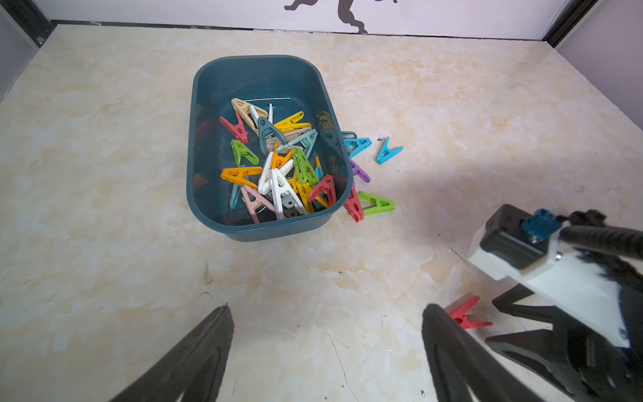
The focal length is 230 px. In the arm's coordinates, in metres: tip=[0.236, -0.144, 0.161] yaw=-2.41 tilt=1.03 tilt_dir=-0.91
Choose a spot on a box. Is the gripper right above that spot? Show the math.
Box: pixel (205, 146)
Going straight down, the gripper lands at: (306, 335)
Offset right in the picture ≈ -0.126 m
Offset up in the picture ≈ 0.177 m
Picture right, in the arm's axes = (cos(yaw), sin(yaw)) = (cos(-2.41), sin(-2.41)) = (-0.744, -0.668)
Picture up, in the arm's axes = (-sin(yaw), cos(yaw)) = (0.668, -0.744)
Move = offset right × picture right + offset up × picture up = -0.126 × (-0.744, -0.668) + 0.177 × (0.668, -0.744) = (0.212, -0.048) m
Target = tip + move = (0.236, -0.144) + (0.212, -0.048) = (0.448, -0.192) m
Distance to move = √(0.212² + (-0.048)²) = 0.217 m
Lined up (within 0.02 m)? 0.217 ≥ 0.02, so no
